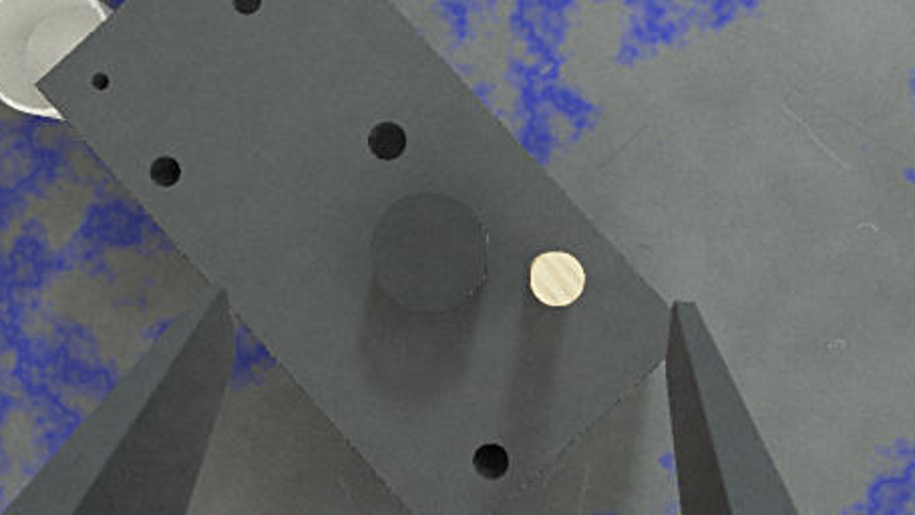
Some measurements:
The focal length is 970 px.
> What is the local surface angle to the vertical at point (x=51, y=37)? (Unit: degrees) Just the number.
90
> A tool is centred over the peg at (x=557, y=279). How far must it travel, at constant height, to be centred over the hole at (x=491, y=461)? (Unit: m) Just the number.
0.059
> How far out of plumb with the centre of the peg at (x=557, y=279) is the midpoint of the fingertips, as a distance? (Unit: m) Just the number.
0.019
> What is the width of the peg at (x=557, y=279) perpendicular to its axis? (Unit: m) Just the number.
0.013
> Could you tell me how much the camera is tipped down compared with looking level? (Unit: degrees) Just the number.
86
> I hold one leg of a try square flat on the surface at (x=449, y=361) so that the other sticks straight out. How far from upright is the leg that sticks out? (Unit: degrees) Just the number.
0
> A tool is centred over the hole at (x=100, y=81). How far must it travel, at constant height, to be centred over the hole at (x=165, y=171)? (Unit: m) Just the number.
0.035
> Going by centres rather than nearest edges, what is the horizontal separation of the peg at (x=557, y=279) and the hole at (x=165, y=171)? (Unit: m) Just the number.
0.123
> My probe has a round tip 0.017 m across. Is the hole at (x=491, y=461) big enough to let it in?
No
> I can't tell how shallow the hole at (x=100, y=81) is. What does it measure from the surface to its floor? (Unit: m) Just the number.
0.008
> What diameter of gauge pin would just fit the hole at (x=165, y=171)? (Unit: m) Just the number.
0.010
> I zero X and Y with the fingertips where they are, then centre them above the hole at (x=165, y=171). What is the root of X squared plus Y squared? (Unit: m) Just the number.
0.106
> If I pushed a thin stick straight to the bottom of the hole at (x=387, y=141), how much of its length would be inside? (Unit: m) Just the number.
0.012
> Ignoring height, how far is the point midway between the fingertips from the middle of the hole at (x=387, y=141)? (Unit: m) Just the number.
0.053
